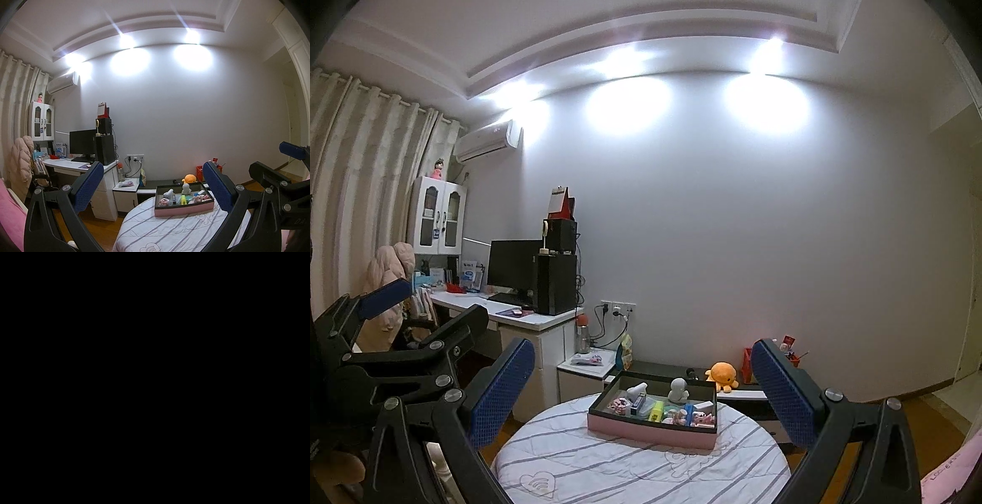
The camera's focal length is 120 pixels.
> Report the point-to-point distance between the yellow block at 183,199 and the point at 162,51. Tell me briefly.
6.7 feet or so.
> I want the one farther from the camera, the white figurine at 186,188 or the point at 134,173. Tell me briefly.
Farther: the point at 134,173
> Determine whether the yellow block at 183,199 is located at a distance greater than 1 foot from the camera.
yes
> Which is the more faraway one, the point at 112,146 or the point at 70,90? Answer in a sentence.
The point at 70,90 is further away.
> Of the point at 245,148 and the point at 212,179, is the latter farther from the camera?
no
